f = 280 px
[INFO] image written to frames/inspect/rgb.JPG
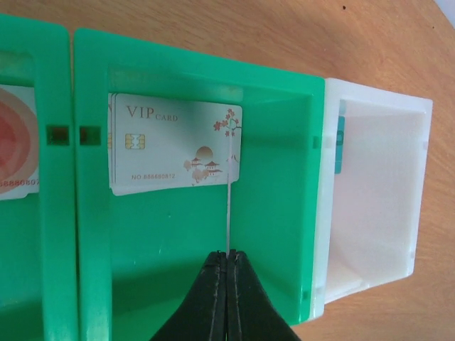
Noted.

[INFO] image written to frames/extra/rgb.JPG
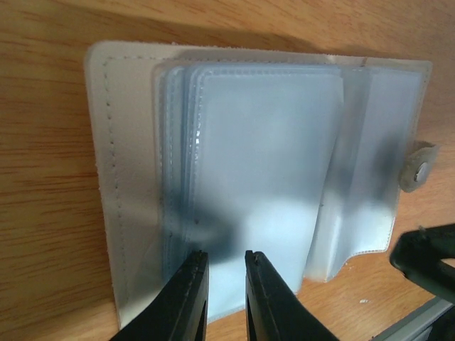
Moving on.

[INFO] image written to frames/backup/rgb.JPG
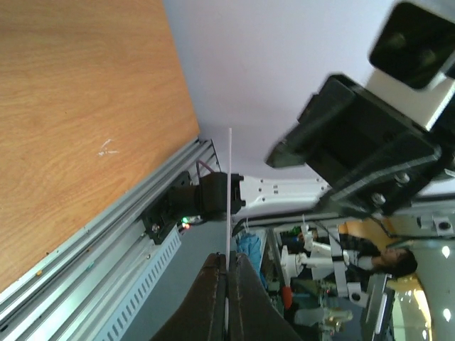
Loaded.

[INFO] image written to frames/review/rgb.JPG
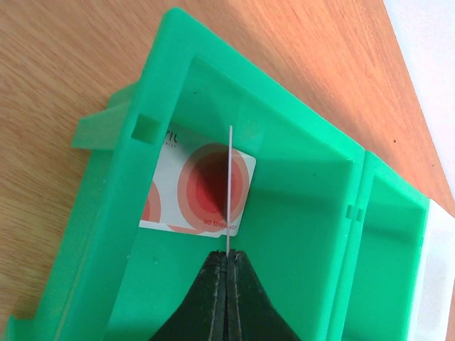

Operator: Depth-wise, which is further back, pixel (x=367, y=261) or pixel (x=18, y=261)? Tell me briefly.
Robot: Pixel (x=367, y=261), it's more distant.
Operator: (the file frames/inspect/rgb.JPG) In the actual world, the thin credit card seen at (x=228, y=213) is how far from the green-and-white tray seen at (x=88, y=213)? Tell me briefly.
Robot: I get 5.1 inches.
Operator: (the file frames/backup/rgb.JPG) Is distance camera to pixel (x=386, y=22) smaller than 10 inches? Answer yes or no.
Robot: Yes
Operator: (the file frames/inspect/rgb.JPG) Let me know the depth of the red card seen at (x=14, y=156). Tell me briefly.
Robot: 5.5 inches, roughly.
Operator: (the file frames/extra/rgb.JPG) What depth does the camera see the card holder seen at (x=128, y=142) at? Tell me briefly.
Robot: 2.7 inches.
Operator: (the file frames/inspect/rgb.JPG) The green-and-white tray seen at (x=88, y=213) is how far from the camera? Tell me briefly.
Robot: The green-and-white tray seen at (x=88, y=213) sits about 3.8 inches away.
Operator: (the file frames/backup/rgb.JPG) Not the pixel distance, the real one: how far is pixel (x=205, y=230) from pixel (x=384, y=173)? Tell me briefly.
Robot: ~23.1 inches
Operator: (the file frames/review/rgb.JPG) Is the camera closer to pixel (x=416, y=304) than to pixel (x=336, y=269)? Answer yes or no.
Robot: No
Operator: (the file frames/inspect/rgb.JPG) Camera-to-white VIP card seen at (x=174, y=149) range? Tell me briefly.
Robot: Its depth is about 7.0 inches.
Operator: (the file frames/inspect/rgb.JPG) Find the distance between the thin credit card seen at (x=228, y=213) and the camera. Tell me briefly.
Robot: 8.5 inches, roughly.
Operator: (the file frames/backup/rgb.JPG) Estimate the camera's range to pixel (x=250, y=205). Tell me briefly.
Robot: Pixel (x=250, y=205) sits about 19.2 inches away.
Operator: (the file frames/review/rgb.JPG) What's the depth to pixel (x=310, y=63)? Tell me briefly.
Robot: It's about 9.4 inches away.
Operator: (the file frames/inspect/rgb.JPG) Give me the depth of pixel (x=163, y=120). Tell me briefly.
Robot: The depth is 6.7 inches.
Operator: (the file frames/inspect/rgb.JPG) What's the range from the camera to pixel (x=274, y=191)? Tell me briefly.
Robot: 6.9 inches from the camera.
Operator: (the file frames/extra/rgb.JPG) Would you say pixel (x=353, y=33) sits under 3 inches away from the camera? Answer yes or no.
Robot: No
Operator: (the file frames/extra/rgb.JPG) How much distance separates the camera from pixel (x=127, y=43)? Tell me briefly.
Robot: The depth is 2.6 inches.
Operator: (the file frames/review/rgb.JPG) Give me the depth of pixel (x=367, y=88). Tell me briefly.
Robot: About 12.0 inches from the camera.
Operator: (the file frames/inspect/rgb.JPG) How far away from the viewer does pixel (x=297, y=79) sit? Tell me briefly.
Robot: Depth: 5.5 inches.
